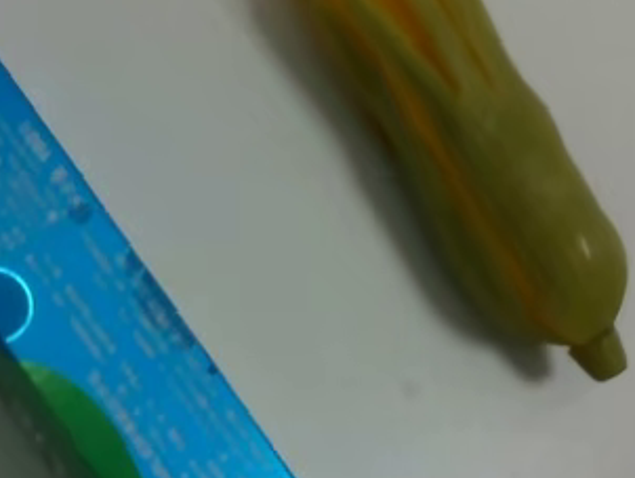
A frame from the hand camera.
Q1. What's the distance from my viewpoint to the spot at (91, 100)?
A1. 0.396 metres from the camera.

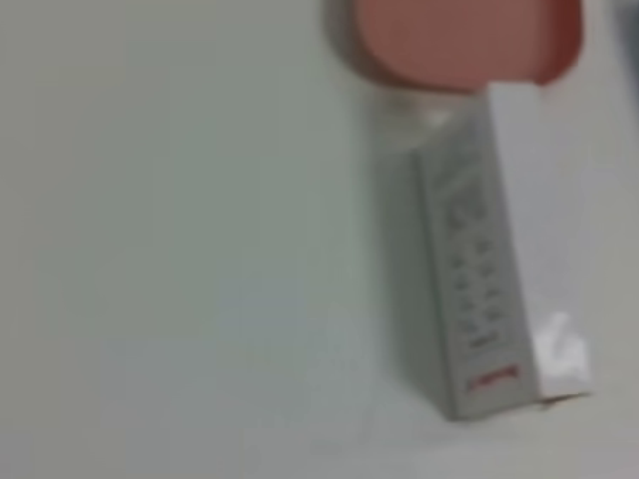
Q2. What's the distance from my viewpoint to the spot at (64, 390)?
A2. 0.374 metres from the camera.

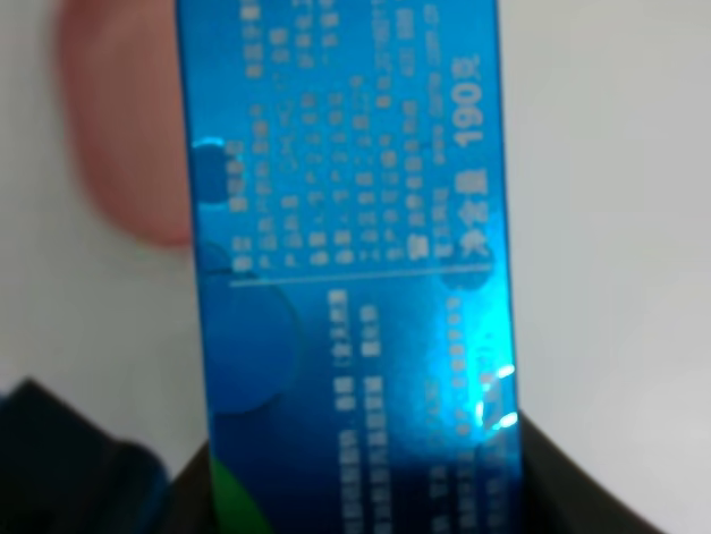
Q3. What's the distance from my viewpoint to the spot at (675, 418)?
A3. 0.309 metres from the camera.

